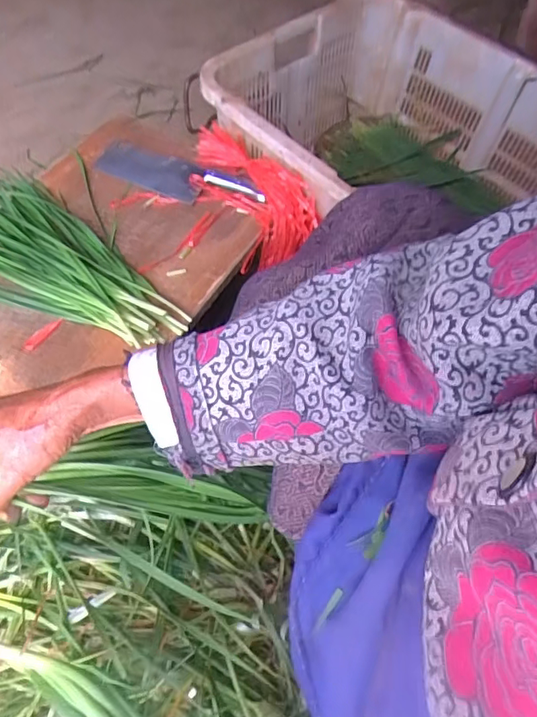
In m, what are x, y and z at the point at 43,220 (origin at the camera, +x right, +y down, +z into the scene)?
(-0.327, -0.200, 0.746)

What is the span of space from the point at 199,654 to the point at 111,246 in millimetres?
527

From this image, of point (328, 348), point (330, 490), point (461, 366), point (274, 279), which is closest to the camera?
point (461, 366)

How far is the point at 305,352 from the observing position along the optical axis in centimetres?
34.8

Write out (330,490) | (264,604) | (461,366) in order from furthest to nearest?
(264,604) > (330,490) > (461,366)

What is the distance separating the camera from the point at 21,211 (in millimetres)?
746

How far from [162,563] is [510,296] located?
49.7 cm

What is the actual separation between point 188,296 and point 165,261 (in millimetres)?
67

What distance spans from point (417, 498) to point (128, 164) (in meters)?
0.71

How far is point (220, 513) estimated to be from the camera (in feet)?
1.51

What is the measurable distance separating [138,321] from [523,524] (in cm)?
51.0

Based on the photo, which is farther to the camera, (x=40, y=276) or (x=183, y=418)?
(x=40, y=276)

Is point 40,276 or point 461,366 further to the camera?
point 40,276

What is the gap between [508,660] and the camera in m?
0.21

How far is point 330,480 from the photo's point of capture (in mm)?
394

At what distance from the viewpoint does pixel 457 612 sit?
243 mm

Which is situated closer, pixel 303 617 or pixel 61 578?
pixel 303 617

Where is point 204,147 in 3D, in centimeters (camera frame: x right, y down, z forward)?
(-10.4, -34.5, 83.8)

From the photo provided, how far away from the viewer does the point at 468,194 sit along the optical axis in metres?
1.07

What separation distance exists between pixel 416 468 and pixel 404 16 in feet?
3.02

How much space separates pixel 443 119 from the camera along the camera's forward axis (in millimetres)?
1054

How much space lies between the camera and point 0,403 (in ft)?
1.25

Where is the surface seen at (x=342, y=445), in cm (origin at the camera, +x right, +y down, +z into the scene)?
(5.3, 6.1, 36.4)
